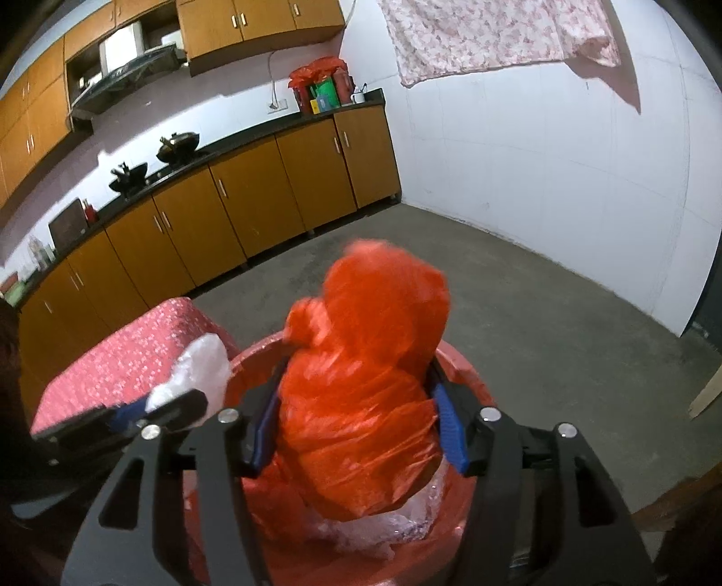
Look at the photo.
[request] Farther one, the spot at (293, 98) or the spot at (303, 483)?
[reply] spot at (293, 98)
[request] The spot at (311, 267) or the spot at (534, 259): which one is farther away from the camera?
[reply] spot at (311, 267)
[request] How far away does the spot at (362, 185) sit from the point where this was shot (feet)? Leave out the unit.
[reply] 5.7
[request] The spot at (491, 159) and the spot at (303, 204): which of them is farther from the lens?
[reply] spot at (303, 204)
[request] Please determine how far apart the spot at (303, 204) and the spot at (311, 267) are. Report lengths in feet. Leave out the unit.
[reply] 1.5
[request] Measure the straight-line distance from the spot at (293, 98) to the spot at (362, 185). Report lengths in feet. Leave out the unit.
[reply] 3.1
